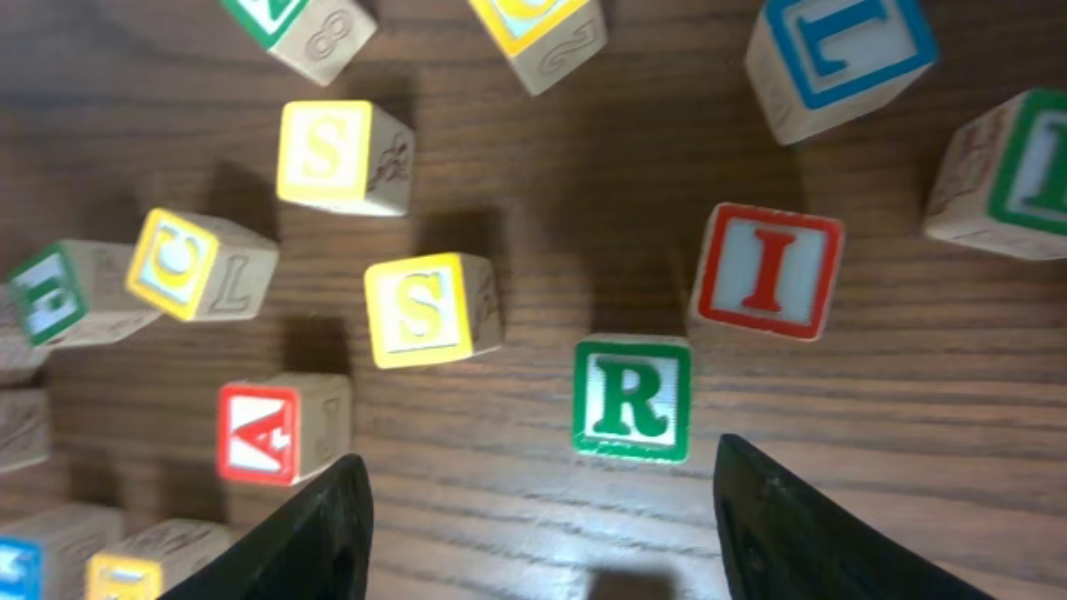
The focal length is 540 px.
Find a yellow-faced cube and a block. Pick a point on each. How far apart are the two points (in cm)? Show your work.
Yellow-faced cube: pixel (345, 152), depth ≈ 16.0 cm
Block: pixel (430, 292), depth ≈ 15.2 cm
Offset in the image plane ≈ 4.9 cm
Depth offset = 16.0 - 15.2 = 0.8 cm
Distance = √(offset in the image plane² + depth offset²) = √(4.9² + 0.8²) = 5.0 cm
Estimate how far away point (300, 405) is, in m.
0.165
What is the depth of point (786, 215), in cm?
13.0
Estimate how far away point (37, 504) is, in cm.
22.9
